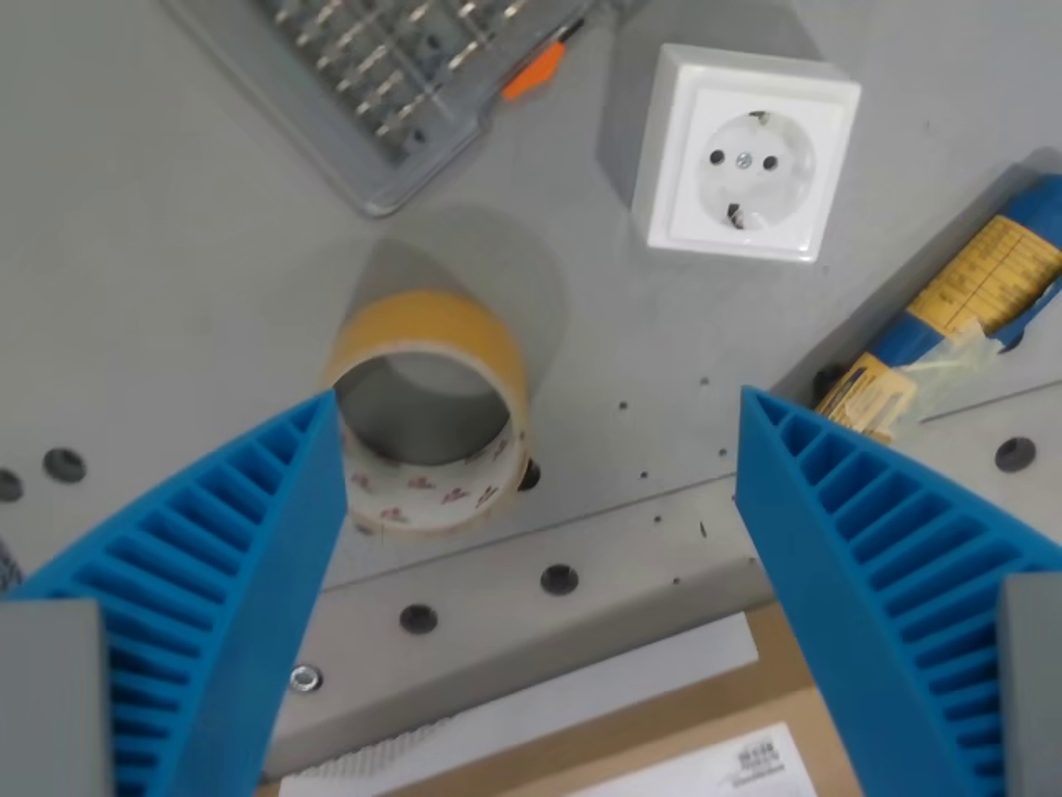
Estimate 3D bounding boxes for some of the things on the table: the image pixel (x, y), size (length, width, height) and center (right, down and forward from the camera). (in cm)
1. white power socket: [742, 153], [6.4, 6.3, 5.0], [7.2, -9.0, 36.0] cm
2. yellow tape roll: [385, 495], [8.6, 7.4, 5.2], [-4.0, 0.4, 40.2] cm

